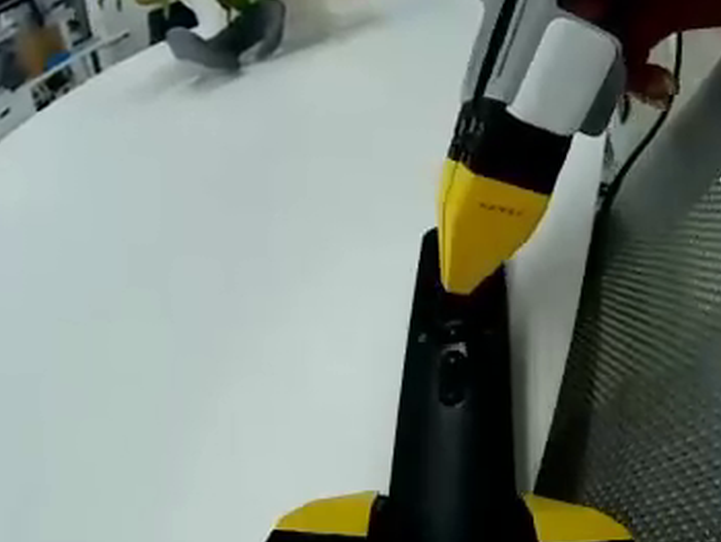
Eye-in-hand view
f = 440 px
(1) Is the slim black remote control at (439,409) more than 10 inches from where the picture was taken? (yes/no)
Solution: no
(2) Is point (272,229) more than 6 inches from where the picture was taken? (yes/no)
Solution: yes
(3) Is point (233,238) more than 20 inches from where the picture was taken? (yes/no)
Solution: no
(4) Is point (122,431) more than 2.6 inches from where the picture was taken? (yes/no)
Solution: yes
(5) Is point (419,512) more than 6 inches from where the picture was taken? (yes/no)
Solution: no
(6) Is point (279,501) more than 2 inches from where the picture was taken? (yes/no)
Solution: yes
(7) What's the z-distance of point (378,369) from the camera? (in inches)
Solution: 6.5 inches
